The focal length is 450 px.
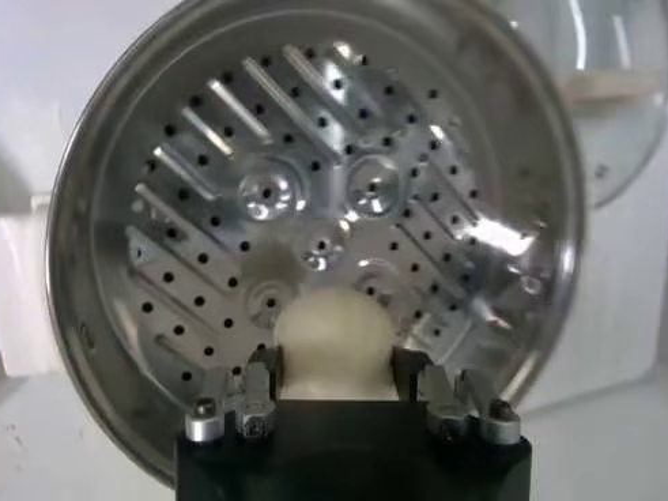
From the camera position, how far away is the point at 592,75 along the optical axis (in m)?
0.458

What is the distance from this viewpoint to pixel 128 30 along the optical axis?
0.363 metres

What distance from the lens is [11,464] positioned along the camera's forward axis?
42.7cm

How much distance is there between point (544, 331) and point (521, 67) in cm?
16.1

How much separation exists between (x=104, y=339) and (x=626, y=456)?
601 millimetres

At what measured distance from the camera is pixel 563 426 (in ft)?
1.973

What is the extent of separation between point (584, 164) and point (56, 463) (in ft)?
1.783

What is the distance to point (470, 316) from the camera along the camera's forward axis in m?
0.326

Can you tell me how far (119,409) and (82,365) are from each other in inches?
1.79

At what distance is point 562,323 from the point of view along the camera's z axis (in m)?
0.291

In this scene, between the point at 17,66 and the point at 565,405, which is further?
the point at 565,405

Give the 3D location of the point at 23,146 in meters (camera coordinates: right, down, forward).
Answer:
(-0.259, -0.087, 0.362)

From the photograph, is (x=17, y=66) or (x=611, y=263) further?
(x=611, y=263)

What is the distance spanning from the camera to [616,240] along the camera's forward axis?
1.984 ft

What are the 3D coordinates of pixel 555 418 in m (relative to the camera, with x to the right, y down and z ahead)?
(0.303, 0.230, 0.619)

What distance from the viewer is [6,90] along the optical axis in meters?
0.346

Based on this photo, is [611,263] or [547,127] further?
[611,263]
